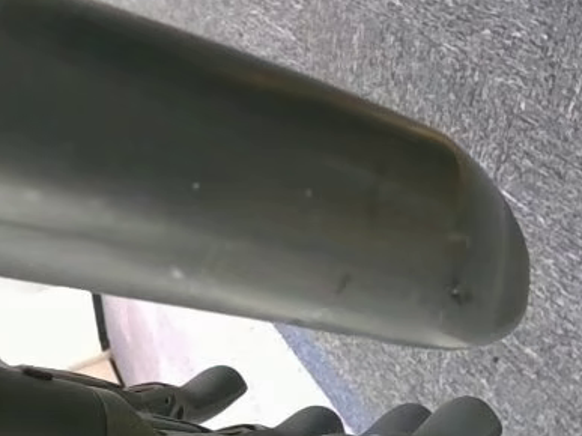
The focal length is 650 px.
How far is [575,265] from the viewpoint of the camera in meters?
0.874

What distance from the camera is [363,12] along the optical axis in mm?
1160

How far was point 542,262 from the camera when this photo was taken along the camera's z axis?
925 millimetres

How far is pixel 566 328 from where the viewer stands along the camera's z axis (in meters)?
0.918

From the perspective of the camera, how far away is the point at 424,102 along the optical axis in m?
1.075

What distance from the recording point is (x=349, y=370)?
5.272ft

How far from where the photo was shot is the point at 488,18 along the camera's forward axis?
2.958ft

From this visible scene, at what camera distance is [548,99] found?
84.4cm

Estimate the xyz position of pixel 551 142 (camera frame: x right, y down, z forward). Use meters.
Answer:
(0.347, -0.101, 0.856)

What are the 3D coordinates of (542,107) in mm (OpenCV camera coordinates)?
(334, -146, 855)

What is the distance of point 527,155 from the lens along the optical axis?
0.901 metres

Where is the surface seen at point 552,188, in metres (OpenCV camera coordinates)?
(0.358, -0.040, 0.875)
